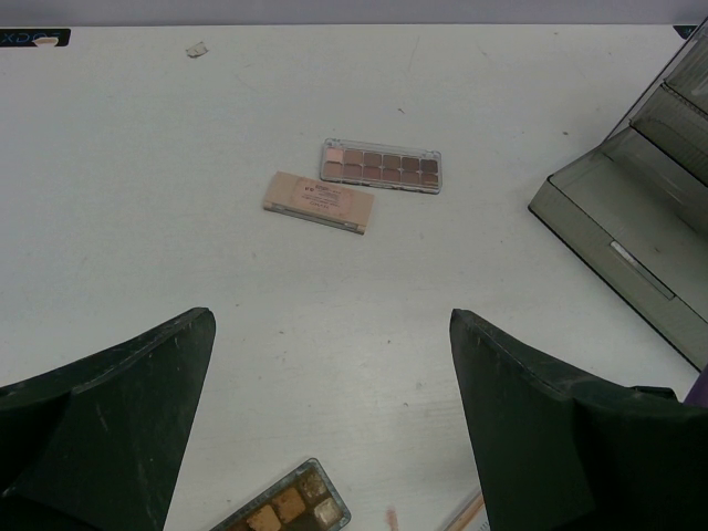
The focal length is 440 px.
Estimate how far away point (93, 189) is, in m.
0.432
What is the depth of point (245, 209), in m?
0.436
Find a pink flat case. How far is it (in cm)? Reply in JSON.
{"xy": [318, 201], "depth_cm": 43.8}
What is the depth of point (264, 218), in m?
0.434
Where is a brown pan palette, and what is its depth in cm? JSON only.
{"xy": [282, 509], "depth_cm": 31.1}
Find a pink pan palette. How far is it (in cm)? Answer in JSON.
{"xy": [382, 166], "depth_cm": 47.3}
